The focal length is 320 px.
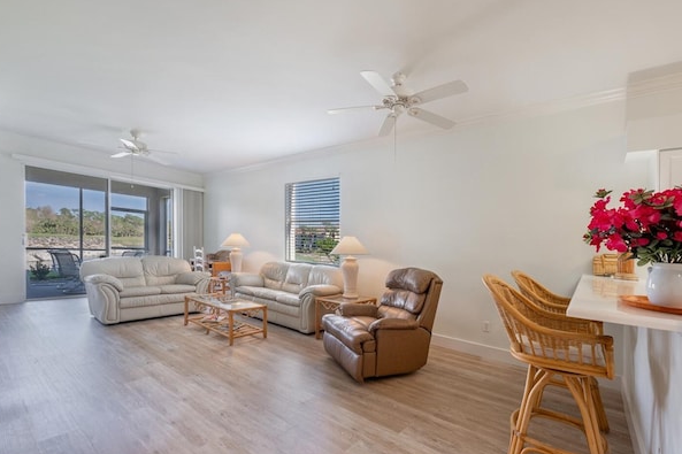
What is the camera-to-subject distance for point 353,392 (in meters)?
2.78

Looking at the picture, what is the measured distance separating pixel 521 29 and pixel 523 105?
1376 mm

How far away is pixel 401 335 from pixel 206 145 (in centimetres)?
448

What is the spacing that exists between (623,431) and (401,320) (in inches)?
69.7

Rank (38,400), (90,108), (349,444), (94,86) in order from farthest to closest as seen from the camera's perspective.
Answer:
(90,108) > (94,86) > (38,400) > (349,444)

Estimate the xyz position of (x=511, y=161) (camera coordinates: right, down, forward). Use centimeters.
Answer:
(195, -75, 361)

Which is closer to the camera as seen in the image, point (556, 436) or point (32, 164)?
point (556, 436)

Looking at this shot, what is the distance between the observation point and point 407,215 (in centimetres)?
447

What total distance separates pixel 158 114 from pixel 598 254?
523cm

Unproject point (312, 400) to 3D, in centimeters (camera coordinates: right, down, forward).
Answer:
(-23, 143, 262)

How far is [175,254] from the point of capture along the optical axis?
7.68 meters

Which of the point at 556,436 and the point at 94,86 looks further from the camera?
the point at 94,86

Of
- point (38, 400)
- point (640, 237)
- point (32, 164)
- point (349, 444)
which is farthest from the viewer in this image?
point (32, 164)

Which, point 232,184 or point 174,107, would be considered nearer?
point 174,107

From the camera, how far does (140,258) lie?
19.2 feet

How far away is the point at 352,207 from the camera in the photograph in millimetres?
5152

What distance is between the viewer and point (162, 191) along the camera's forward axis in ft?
25.2

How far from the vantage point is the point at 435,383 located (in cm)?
296

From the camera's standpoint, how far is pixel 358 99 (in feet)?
11.5

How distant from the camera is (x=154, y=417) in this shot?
234 centimetres

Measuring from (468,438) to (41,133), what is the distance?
7.28 meters

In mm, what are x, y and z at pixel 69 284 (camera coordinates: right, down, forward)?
(-5226, 1114, 6341)

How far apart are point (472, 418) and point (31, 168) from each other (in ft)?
25.6
